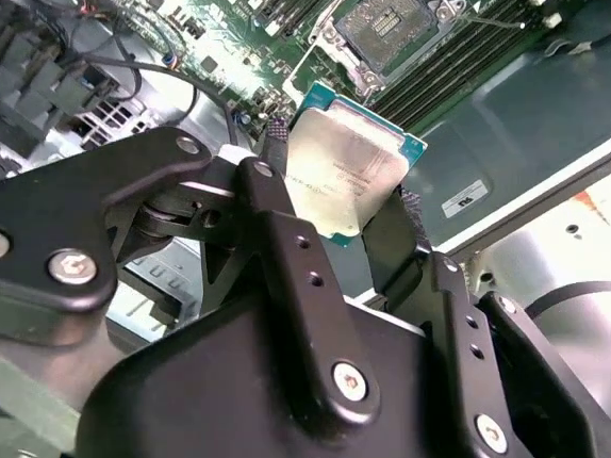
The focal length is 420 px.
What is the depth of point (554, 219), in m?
0.407
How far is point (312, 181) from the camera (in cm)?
14.7
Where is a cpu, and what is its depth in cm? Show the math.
Location: (348, 167)
Edges: (288, 139), (388, 197)
Size in the image = √((388 − 288)² + (197 − 139)²) = 116 px
Real size ≈ 4.1 cm
Depth = focal length × real size / size in the image = 420 × 4.1 / 116 = 14.8 cm
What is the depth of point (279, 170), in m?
0.121
